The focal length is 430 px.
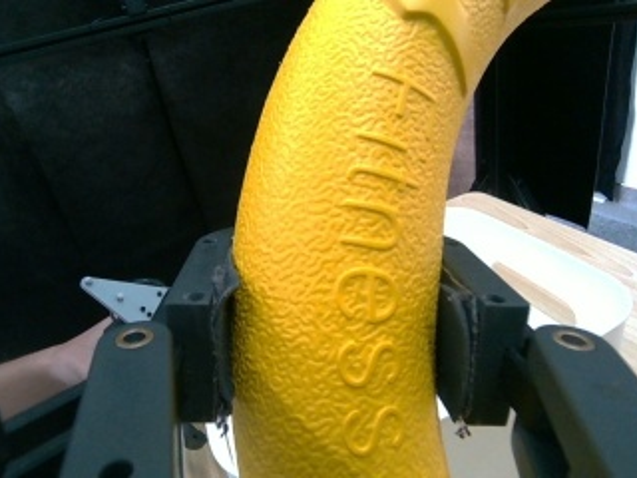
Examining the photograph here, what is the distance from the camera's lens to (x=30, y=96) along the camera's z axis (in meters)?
1.026

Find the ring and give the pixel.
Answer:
(357, 299)

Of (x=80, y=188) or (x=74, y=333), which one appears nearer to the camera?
(x=80, y=188)

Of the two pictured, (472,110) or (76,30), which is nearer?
(76,30)

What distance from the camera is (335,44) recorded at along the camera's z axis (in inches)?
3.05

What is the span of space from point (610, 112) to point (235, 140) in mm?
1337

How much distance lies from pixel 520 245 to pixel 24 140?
1.187 metres

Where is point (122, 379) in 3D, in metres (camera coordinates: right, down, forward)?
(-0.027, 0.020, 0.059)

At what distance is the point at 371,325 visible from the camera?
0.075 metres

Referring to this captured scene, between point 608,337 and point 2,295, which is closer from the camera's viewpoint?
point 608,337

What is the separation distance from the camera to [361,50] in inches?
3.00

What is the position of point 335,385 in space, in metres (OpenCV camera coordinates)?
(0.003, 0.025, 0.074)

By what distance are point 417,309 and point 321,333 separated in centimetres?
1.8

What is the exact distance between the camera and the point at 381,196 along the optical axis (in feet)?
0.248

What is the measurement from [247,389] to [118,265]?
53.58 inches

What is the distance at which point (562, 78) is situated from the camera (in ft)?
4.324

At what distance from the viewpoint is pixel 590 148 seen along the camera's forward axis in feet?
4.475

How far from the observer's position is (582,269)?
0.290 meters
